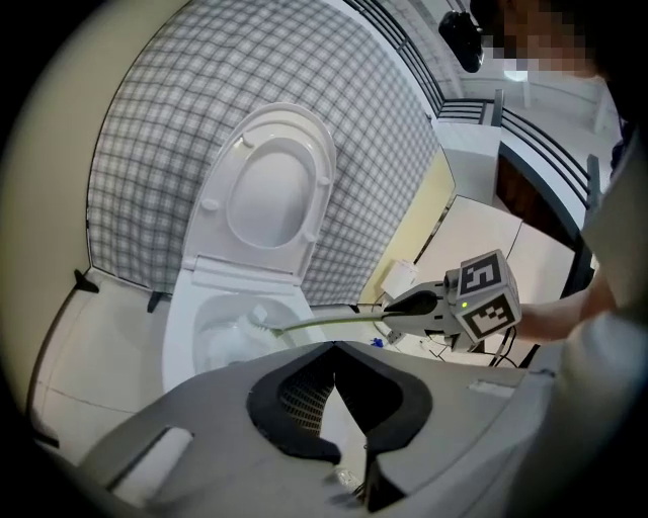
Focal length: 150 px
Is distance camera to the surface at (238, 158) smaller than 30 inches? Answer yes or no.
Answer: Yes
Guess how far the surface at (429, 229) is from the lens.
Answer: 59.4 inches
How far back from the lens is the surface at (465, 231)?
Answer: 56.1 inches
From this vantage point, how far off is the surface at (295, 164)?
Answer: 16.9 inches
